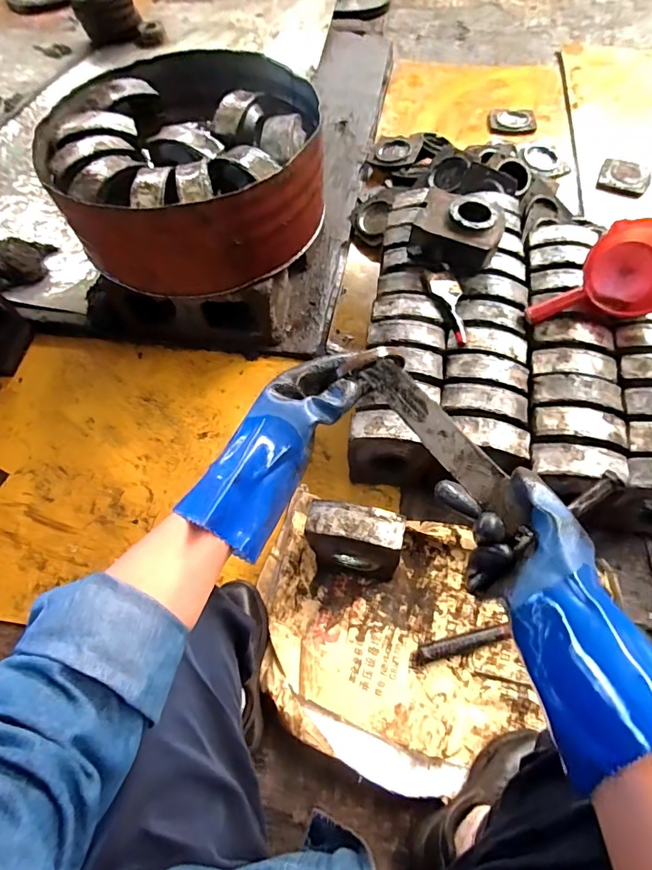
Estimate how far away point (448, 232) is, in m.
0.894
